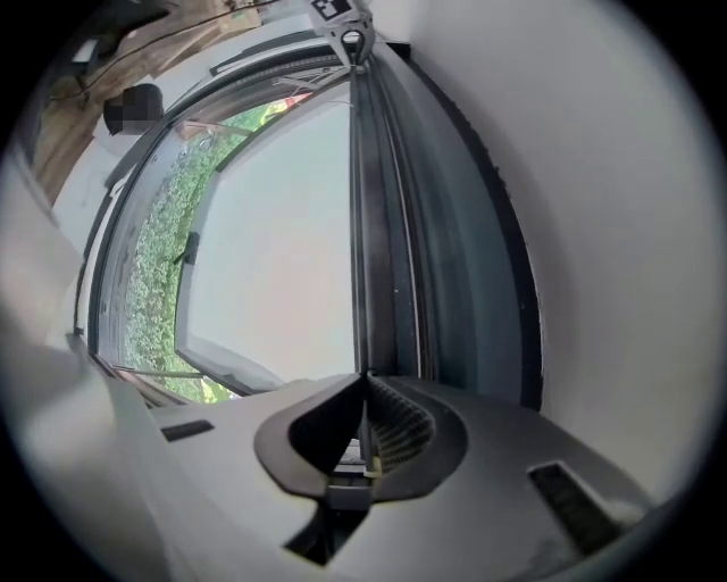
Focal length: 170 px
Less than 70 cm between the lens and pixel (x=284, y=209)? yes
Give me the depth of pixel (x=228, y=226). ~42.7 cm
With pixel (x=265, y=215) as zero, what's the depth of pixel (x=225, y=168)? ~19.5 cm
